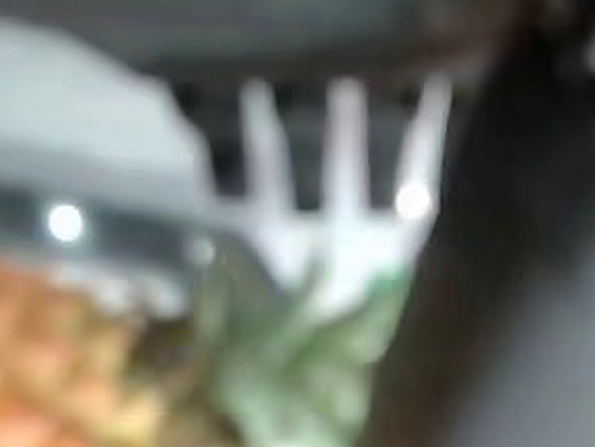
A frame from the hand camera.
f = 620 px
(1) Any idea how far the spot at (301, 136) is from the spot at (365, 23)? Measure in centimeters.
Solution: 8.4 centimeters
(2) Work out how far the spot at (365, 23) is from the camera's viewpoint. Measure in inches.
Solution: 2.9 inches
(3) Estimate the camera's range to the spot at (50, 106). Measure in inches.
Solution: 23.6 inches
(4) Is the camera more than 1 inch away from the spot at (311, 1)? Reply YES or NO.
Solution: YES
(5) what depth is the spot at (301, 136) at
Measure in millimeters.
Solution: 156 millimeters
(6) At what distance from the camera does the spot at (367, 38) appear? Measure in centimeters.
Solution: 7.5 centimeters
